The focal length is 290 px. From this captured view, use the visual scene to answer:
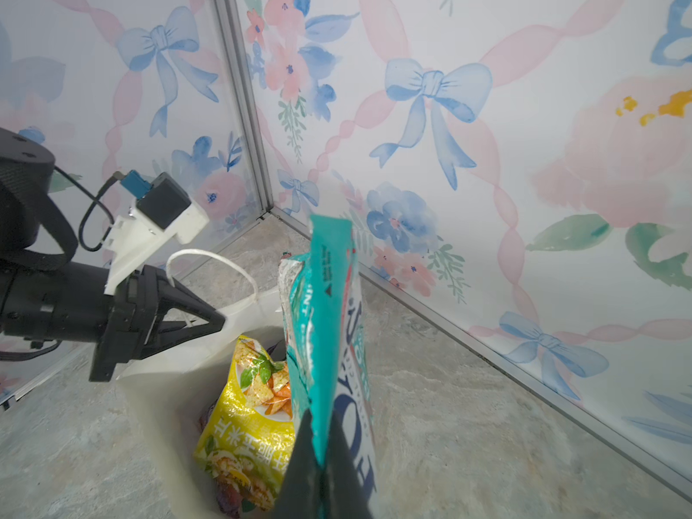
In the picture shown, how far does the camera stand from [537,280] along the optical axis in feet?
1.483

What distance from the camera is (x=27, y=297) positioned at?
0.181 m

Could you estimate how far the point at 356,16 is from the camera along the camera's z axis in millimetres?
404

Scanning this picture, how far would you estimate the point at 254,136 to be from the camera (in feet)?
2.212

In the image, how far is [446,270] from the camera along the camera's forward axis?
550 millimetres

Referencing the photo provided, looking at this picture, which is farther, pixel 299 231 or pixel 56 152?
pixel 299 231

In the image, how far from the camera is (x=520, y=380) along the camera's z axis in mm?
542

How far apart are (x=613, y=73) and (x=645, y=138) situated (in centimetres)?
6.7

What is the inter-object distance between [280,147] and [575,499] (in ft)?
2.517

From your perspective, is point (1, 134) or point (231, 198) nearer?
point (1, 134)

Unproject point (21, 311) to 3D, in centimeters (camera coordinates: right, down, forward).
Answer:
(-22.0, 3.3, 17.9)

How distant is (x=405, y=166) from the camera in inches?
19.09

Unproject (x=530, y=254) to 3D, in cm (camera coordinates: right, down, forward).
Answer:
(25.9, -0.7, 43.7)

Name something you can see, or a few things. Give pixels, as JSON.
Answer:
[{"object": "white cord handle", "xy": [225, 260]}, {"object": "teal packet", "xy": [329, 315]}]

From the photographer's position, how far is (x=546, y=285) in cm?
44.8

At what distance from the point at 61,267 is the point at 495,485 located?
1.870 feet

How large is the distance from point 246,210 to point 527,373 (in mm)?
725

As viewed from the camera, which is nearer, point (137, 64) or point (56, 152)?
point (56, 152)
